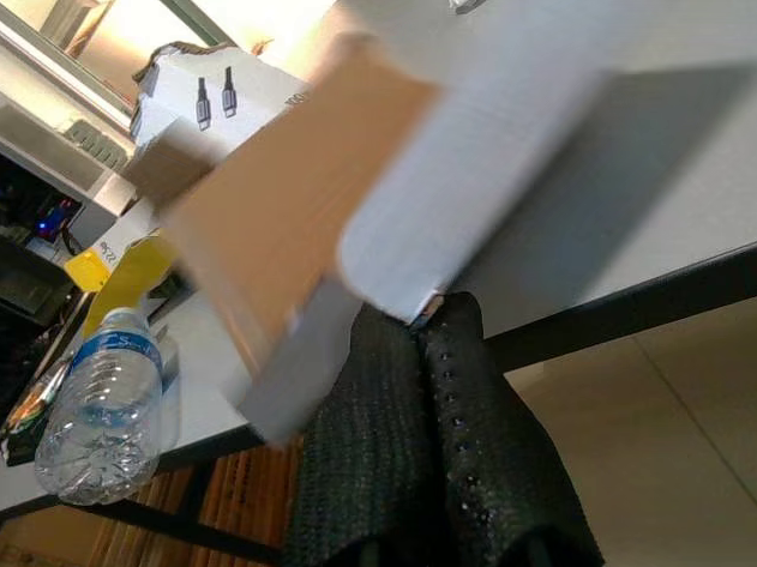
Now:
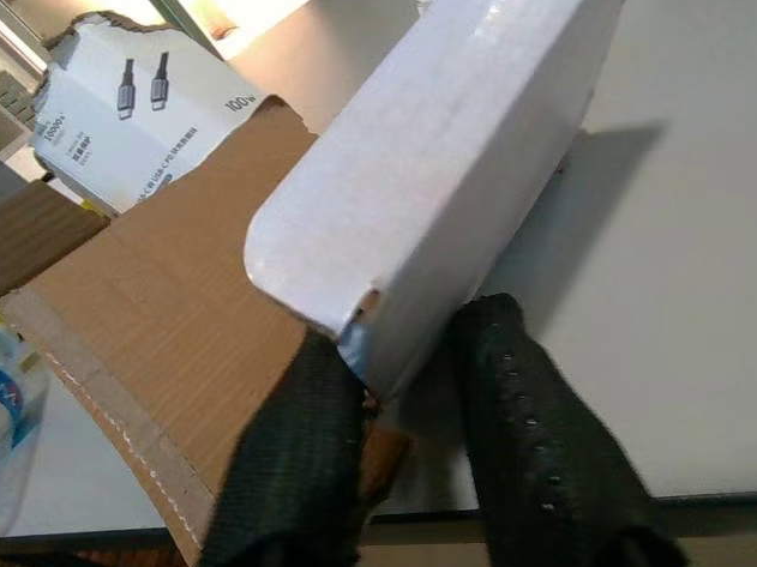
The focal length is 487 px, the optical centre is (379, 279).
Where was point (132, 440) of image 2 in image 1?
[257, 346]
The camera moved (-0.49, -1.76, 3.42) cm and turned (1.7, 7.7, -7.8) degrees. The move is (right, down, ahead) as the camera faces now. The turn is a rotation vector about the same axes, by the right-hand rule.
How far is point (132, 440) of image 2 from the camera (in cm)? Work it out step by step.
Match in image 1: (257, 346)
Lens distortion: small
Without the rotation = (257, 346) rotated by (-1.7, -7.7, 7.8) degrees = (175, 342)
Disparity in y = 342 - 440 = -98 px
Pixels from centre = 342 - 279 = 63 px
Depth = (focal length · move down - pixels from centre · move ahead) / disparity = (487 · (-1.76) - 63 · 3.42) / (-98) = (-857.12 - 215.46) / (-98) = -1072.58 / (-98) = 10.9 cm
